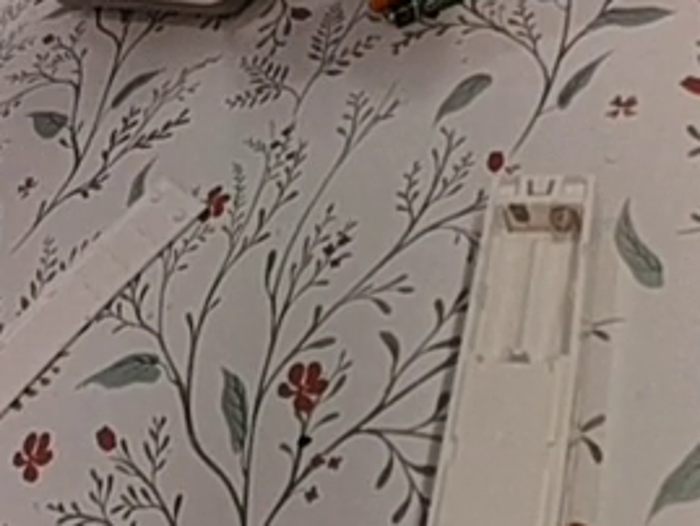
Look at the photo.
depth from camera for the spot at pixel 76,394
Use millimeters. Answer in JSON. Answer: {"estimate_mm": 279}
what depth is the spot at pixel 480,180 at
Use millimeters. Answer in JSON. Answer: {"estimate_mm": 273}
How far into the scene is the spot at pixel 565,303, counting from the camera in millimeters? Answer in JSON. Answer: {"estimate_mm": 215}
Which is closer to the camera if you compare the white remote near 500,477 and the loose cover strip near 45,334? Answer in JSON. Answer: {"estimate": "white remote"}
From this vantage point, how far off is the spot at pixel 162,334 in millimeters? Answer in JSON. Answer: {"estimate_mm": 281}
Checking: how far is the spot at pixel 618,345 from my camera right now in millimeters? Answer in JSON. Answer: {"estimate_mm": 223}
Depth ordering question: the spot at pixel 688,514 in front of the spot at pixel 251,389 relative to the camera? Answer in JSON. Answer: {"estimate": true}
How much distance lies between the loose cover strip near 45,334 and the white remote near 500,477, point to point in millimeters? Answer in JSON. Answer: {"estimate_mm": 180}
